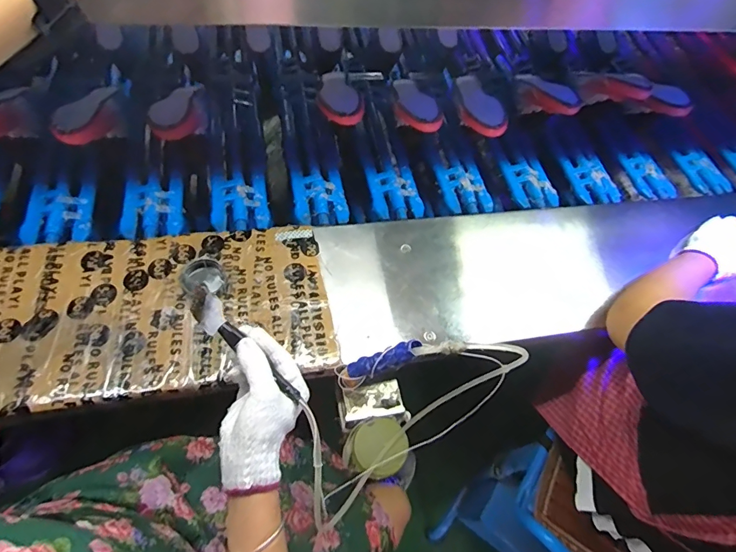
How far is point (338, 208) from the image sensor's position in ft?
2.525

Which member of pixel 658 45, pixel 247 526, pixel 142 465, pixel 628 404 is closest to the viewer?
pixel 247 526

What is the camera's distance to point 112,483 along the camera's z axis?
0.527 m

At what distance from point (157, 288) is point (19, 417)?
0.713 ft

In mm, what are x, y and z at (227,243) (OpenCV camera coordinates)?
(-216, -50, 661)

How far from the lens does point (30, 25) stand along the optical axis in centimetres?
30.7

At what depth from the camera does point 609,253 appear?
0.754m

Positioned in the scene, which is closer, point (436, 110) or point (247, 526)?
point (247, 526)

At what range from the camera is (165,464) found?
560 millimetres

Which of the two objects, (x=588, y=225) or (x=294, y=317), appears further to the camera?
(x=588, y=225)

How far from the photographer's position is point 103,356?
1.837 feet

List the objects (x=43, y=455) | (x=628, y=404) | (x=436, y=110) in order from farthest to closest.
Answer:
(x=43, y=455)
(x=436, y=110)
(x=628, y=404)

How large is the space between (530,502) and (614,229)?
512 mm

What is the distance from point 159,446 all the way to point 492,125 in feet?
2.447

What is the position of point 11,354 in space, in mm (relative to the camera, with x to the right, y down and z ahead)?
(-452, 100, 547)

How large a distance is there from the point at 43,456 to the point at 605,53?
1620 mm

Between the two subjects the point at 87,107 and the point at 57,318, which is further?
the point at 87,107

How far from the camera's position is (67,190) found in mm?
710

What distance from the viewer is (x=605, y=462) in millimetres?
672

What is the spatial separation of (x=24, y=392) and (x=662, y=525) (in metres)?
0.831

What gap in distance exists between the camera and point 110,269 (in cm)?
61.8

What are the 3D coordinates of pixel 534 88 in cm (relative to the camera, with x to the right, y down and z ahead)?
(32.3, -36.5, 83.9)

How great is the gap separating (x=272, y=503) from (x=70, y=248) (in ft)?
1.552
